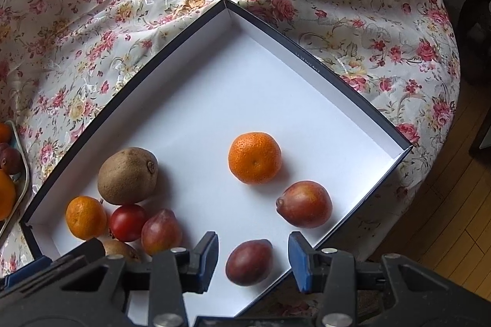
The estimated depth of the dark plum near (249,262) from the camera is 7.6 inches.
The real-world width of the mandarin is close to 1.6 inches.
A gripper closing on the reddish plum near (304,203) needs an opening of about 1.5 inches.
